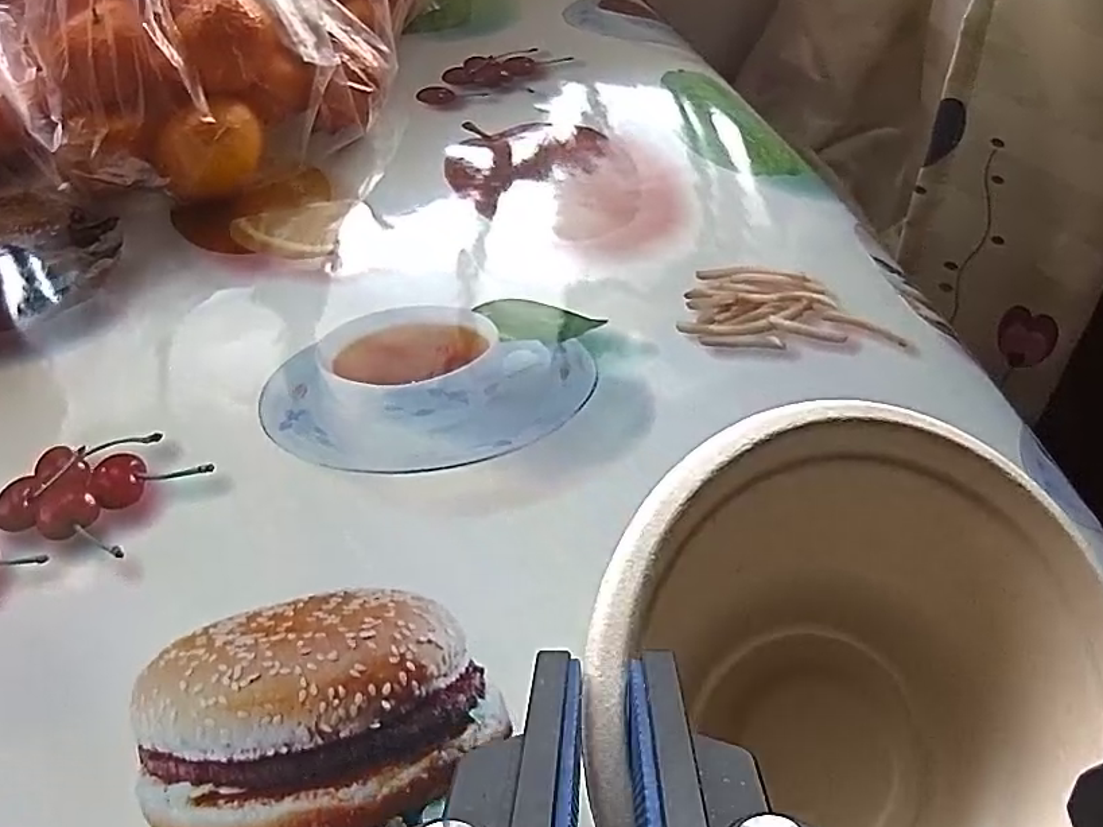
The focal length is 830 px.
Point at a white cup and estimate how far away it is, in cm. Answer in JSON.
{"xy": [500, 368], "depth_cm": 27.0}
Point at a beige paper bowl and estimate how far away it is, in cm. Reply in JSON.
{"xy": [873, 605], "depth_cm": 18.0}
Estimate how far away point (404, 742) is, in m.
0.193
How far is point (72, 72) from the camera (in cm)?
23.5
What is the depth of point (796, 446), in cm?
16.0
